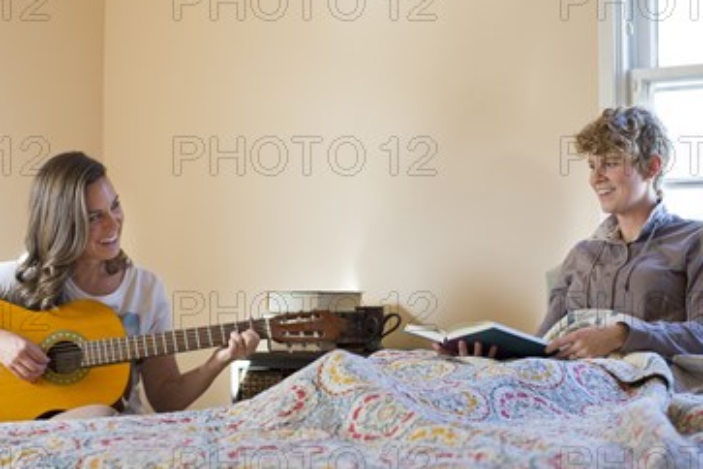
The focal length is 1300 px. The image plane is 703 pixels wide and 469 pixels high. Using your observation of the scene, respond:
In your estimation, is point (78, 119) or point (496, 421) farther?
point (78, 119)

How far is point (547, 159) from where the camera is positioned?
12.3 ft

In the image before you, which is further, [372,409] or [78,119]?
[78,119]

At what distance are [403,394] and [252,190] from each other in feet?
8.67

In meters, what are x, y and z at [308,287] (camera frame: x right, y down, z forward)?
(-0.14, 0.17, 4.23)

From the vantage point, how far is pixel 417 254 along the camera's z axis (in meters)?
4.02

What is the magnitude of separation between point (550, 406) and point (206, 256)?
8.57ft

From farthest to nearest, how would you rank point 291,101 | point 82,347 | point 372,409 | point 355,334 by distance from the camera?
1. point 291,101
2. point 355,334
3. point 82,347
4. point 372,409

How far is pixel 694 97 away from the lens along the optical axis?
3618mm

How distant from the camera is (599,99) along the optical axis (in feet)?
12.0

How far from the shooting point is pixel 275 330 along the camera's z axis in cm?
301

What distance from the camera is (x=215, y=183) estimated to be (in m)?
4.46

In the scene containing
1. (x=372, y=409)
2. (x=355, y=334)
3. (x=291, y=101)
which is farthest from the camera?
(x=291, y=101)

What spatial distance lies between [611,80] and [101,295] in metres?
1.57

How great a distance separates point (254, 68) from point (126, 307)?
1550 mm

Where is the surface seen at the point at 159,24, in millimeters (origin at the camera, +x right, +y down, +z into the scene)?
(-682, -748, 4605)

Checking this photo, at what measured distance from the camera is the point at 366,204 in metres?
4.13

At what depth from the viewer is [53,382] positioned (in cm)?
295

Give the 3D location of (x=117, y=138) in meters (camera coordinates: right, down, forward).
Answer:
(-0.84, -0.35, 4.67)

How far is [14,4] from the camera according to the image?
174 inches

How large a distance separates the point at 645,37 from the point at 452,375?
1.96 m

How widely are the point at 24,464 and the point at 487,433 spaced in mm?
559

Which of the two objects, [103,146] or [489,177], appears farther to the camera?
[103,146]
